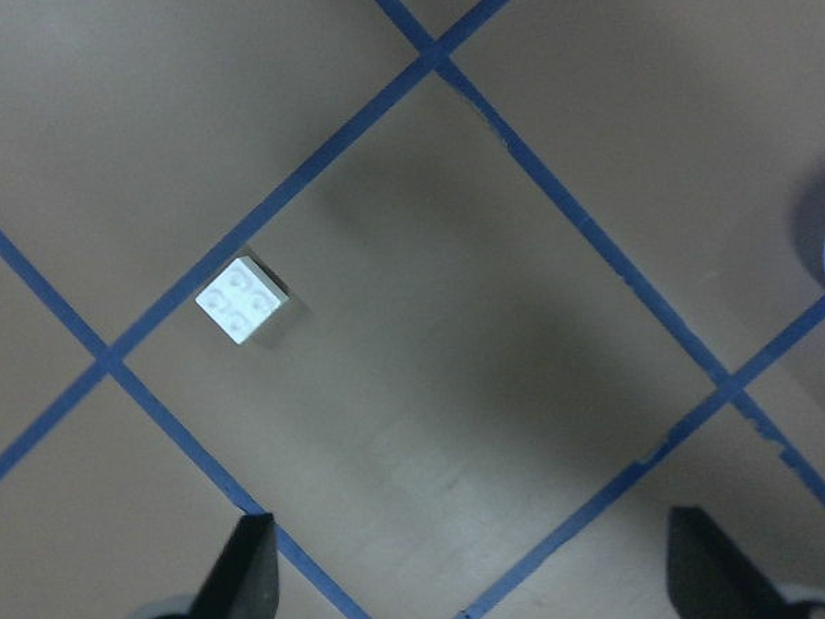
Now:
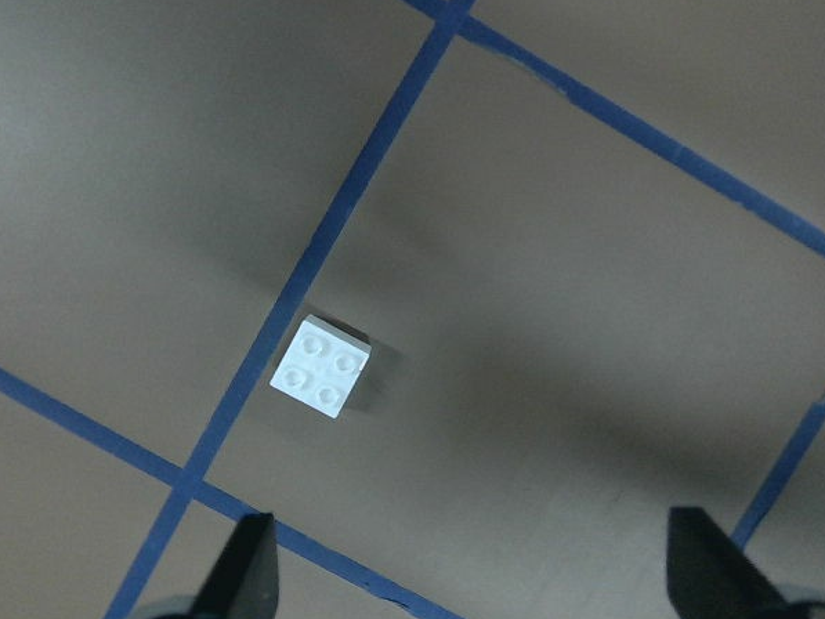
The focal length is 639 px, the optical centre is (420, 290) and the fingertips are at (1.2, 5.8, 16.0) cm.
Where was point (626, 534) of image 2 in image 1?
[450, 518]
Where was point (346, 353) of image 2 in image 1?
[262, 294]
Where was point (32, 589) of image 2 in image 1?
out of view
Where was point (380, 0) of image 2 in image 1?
[382, 23]
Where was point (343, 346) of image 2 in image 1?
[262, 288]
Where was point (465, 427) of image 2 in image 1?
[342, 387]
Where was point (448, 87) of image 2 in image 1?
[413, 110]
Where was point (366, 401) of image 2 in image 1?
[269, 339]
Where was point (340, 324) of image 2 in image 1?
[268, 270]
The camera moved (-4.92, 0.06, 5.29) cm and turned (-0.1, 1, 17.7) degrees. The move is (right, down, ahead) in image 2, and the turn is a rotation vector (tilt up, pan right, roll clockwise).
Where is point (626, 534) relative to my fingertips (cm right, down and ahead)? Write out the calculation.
In image 1: (450, 518)
Lens distortion: small
Without the rotation = (450, 518) rotated by (0.1, -1, -17.7) degrees = (507, 498)
Parallax in x = 507 − 626 = -119 px
Pixels from centre = 507 − 420 = 87 px
Depth = (focal length × move right − pixels from centre × move ahead) ÷ parallax = (639 × (-4.92) − 87 × 5.29) ÷ (-119) = (-3143.88 − 460.23) ÷ (-119) = -3604.11 ÷ (-119) = 30.3 cm
Right of the camera = (x − centre x) × depth ÷ focal length = (626 − 420) × 30.3 ÷ 639 = 9.8 cm
Down from the camera = (y − centre y) × depth ÷ focal length = (534 − 290) × 30.3 ÷ 639 = 11.6 cm
Offset = (right, down, depth) − fingertips = (9.8, 11.6, 30.3) − (1.2, 5.8, 16.0) = (8.6, 5.8, 14.3) cm
Is that point where the fingertips would close? no
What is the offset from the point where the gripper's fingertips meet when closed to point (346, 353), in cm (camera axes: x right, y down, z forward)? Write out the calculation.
In image 1: (262, 294)
Lens distortion: small
Without the rotation = (262, 294) rotated by (0.1, -1, -17.7) degrees = (259, 343)
Parallax in x = 259 − 346 = -87 px
Pixels from centre = 259 − 420 = -161 px
Depth = (focal length × move right − pixels from centre × move ahead) ÷ parallax = (639 × (-4.92) − (-161) × 5.29) ÷ (-87) = (-3143.88 − (-851.69)) ÷ (-87) = -2292.19 ÷ (-87) = 26.3 cm
Right of the camera = (x − centre x) × depth ÷ focal length = (346 − 420) × 26.3 ÷ 639 = -3.0 cm
Down from the camera = (y − centre y) × depth ÷ focal length = (353 − 290) × 26.3 ÷ 639 = 2.6 cm
Offset = (right, down, depth) − fingertips = (-3.0, 2.6, 26.3) − (1.2, 5.8, 16.0) = (-4.2, -3.2, 10.3) cm
Is that point where the fingertips would close? no
